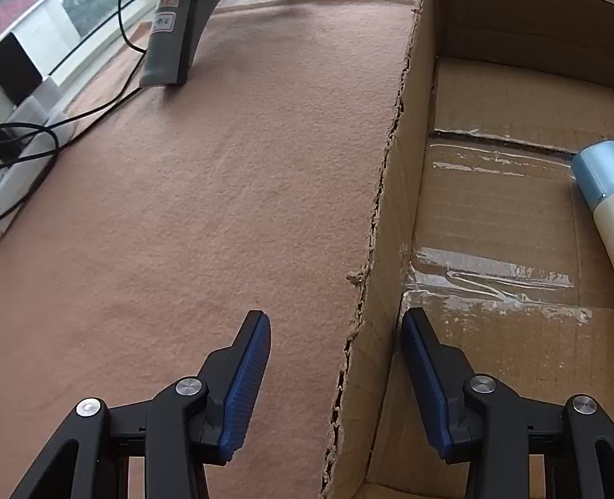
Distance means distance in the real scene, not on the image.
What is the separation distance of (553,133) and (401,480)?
183 mm

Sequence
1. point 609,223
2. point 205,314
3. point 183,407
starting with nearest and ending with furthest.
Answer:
point 183,407
point 609,223
point 205,314

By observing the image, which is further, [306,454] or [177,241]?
[177,241]

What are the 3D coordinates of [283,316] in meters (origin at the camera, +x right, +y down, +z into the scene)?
(-0.010, 0.028, 0.146)

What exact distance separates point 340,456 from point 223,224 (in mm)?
133

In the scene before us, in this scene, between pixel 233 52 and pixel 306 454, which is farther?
pixel 233 52

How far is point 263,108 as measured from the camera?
0.692 ft

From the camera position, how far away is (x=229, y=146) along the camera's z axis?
0.20 metres

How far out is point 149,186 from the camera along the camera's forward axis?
203mm

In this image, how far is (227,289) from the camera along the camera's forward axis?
0.16 m

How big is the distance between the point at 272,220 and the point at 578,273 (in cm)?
14.3

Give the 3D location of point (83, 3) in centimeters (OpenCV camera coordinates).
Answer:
(-30.9, -31.4, 31.0)

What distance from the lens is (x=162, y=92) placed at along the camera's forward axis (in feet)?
0.84

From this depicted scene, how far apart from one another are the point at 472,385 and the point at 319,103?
179 millimetres

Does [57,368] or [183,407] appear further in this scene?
[57,368]

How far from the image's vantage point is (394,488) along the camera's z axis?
10.0 cm

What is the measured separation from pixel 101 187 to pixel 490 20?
28.3 cm

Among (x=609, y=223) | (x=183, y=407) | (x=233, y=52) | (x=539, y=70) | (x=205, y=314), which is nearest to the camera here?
(x=183, y=407)

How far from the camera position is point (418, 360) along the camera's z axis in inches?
3.77

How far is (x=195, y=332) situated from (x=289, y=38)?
0.767 feet

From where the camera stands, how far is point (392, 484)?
0.10 meters

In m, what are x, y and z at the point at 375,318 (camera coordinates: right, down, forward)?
(0.017, 0.018, 0.087)

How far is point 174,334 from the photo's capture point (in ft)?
0.50
